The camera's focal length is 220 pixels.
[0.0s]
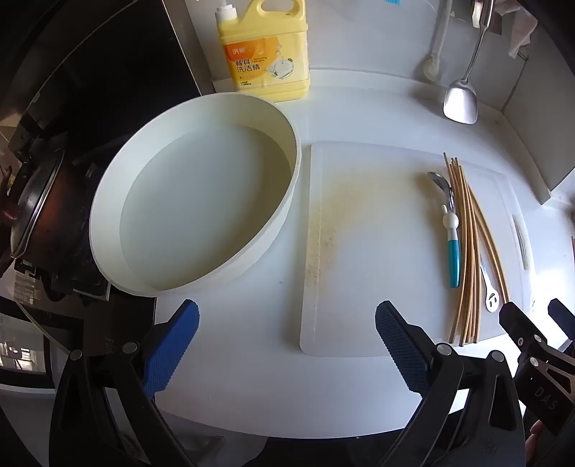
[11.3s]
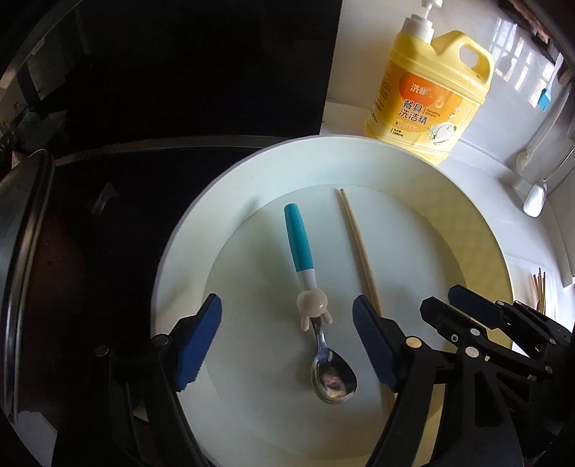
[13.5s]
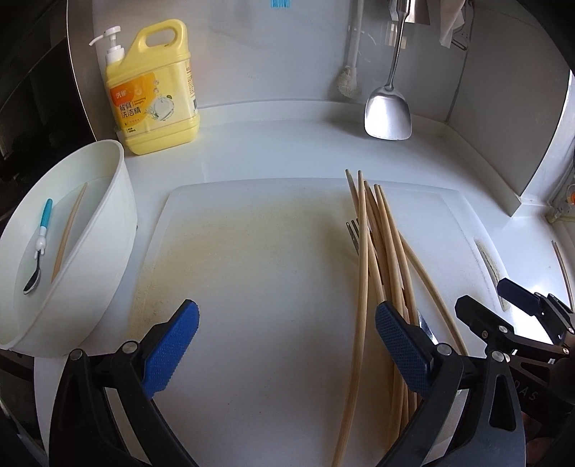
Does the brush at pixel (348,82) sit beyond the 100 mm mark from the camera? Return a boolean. true
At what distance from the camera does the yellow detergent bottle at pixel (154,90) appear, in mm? ~218 mm
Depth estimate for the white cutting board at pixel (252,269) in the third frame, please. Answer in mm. ~167 mm
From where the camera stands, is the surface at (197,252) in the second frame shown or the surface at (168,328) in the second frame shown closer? the surface at (168,328) in the second frame shown
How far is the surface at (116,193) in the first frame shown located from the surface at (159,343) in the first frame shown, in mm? ~303 mm
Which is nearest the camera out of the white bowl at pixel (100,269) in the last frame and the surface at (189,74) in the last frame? the white bowl at pixel (100,269) in the last frame
